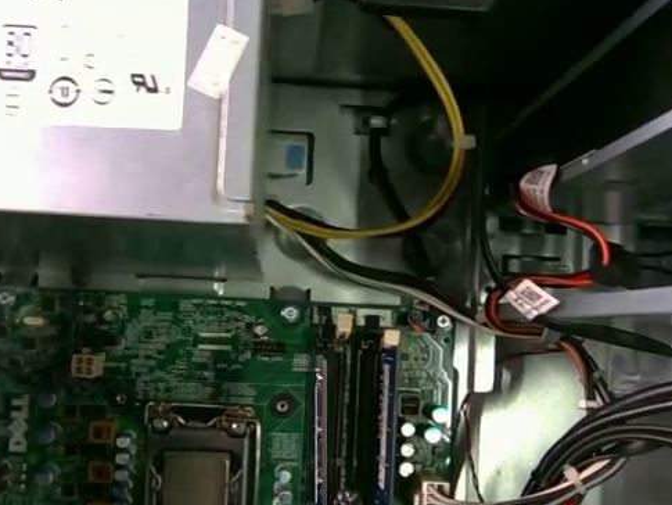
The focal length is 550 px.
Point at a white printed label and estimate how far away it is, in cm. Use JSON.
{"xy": [535, 186], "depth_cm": 20.6}
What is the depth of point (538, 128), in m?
0.223
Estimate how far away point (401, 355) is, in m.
0.260
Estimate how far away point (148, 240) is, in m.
0.151
